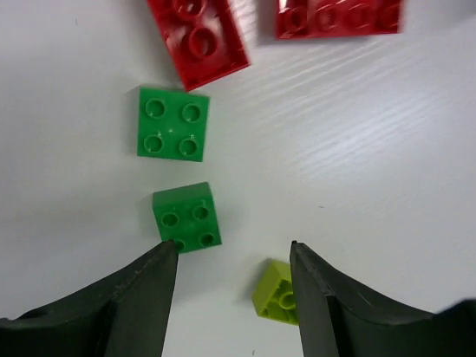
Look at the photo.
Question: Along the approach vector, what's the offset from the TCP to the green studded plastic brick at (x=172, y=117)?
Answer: 5.1 cm

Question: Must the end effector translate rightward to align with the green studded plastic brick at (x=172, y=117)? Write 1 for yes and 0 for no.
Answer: 0

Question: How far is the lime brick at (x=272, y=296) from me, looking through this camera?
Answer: 21.1 cm

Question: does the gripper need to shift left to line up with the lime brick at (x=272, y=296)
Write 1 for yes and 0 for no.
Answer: 0

